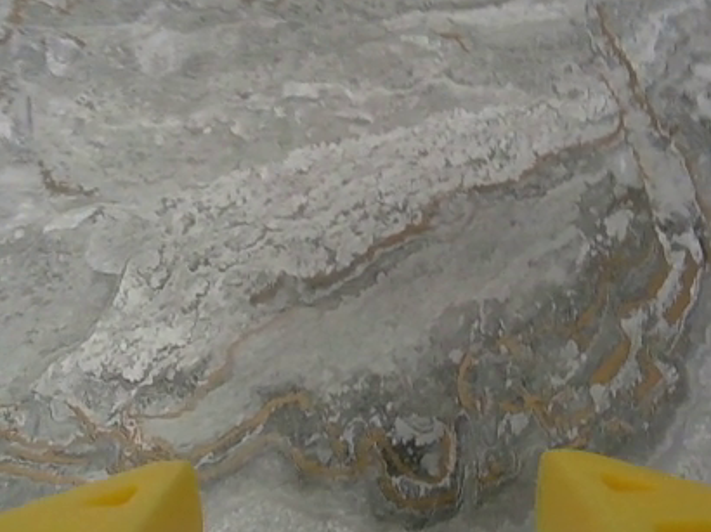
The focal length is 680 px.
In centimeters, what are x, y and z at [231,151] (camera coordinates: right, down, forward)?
(-3.4, -3.1, 18.3)

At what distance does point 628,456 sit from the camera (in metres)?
0.155

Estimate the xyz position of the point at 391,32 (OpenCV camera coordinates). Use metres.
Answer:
(0.010, -0.067, 0.191)

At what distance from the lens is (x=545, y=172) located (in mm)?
176

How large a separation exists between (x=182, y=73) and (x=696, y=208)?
0.471 feet

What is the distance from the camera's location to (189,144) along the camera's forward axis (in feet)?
0.606

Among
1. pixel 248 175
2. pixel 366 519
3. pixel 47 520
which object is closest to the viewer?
pixel 47 520

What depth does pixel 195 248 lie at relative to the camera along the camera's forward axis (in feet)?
0.578

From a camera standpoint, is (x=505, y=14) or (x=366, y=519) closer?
(x=366, y=519)

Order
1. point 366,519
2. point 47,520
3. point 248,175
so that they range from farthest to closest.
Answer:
point 248,175
point 366,519
point 47,520

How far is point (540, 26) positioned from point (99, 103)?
12.7 centimetres

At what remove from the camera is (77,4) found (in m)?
0.201

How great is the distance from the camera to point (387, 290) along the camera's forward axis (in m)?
0.170

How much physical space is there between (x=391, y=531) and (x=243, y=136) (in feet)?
0.351

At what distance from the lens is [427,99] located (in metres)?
0.184

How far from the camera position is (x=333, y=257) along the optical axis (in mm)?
173

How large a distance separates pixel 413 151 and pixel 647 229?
63mm

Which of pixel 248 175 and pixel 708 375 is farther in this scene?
pixel 248 175

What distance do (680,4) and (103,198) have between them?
170 millimetres

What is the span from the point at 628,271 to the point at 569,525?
0.099m

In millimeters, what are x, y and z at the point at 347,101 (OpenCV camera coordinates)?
(-2, -46, 185)

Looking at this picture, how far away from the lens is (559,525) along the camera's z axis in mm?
87

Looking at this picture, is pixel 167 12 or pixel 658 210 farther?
pixel 167 12
